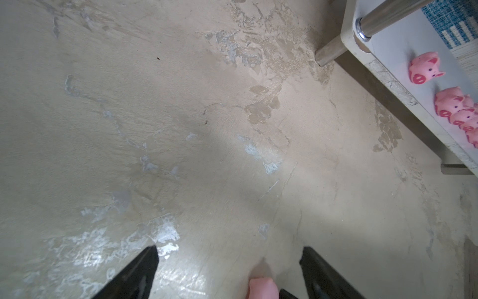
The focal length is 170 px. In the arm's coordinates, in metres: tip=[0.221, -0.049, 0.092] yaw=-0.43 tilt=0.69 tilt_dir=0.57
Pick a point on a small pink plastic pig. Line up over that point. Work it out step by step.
Small pink plastic pig: pixel (424, 65)
Spot straight below the gripper: (194, 206)
Error right in the picture ~ 0.313 m
Error up in the picture ~ 0.168 m
Picture right, in the arm's axes = (cos(yaw), sin(yaw)) = (cos(-0.43), sin(-0.43)) = (0.909, -0.417)
Picture up, in the arm's axes = (-sin(yaw), cos(yaw)) = (0.417, 0.909)
Move = error right * picture right + error up * picture up = 0.313 * (0.909, -0.417) + 0.168 * (0.417, 0.909) = (0.355, 0.022) m
Goal = tip + move = (0.221, -0.049) + (0.355, 0.022) = (0.576, -0.027) m
Distance to move = sqrt(0.355**2 + 0.022**2) = 0.356 m
Already lined up (within 0.02 m)? 0.356 >= 0.02, so no
